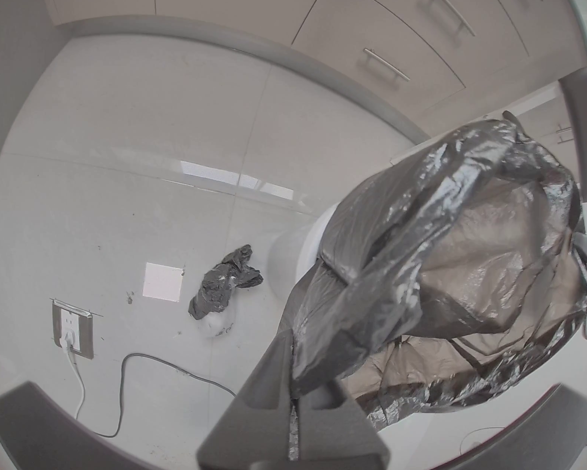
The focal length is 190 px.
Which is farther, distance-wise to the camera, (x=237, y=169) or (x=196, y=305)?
(x=237, y=169)

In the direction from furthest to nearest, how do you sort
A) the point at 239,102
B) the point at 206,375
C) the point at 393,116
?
1. the point at 393,116
2. the point at 239,102
3. the point at 206,375

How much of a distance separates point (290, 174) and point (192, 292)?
0.360 meters

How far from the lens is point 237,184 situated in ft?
1.392

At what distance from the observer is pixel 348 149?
563 mm

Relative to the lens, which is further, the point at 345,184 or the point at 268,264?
the point at 345,184

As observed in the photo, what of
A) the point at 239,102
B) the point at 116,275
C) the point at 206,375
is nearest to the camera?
the point at 116,275

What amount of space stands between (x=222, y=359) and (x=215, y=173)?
0.425 m

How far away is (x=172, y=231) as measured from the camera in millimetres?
362

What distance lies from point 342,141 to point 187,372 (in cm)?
74.5

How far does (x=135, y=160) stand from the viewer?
1.096 ft

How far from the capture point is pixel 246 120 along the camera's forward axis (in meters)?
0.440

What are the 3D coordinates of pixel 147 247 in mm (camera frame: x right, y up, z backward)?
(-302, -25, -339)

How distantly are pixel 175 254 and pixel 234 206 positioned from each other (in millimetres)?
164

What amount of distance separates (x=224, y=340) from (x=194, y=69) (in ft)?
2.292

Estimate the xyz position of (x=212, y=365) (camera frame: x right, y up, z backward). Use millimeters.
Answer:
(-183, -294, -364)

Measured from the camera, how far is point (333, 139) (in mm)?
542

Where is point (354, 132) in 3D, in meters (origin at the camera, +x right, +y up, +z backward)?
(0.205, 0.340, -0.582)

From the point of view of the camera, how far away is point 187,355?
1.137 ft

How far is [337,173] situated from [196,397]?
0.694 m

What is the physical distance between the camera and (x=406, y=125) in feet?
2.056

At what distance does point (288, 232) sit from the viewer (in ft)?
1.465

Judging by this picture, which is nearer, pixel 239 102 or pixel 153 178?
pixel 153 178
